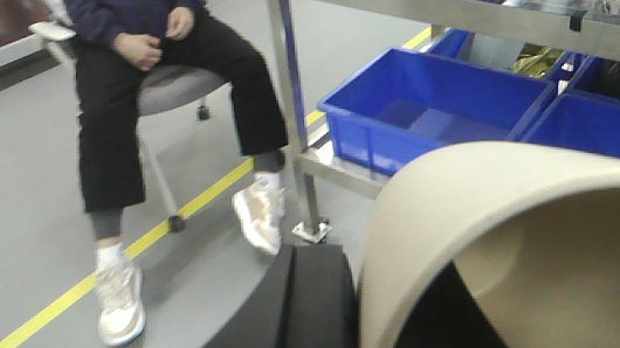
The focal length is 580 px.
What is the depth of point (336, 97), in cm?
140.2
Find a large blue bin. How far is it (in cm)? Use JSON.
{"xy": [412, 103], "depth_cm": 163.7}
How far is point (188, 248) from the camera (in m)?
1.800
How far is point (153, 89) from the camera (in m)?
1.717
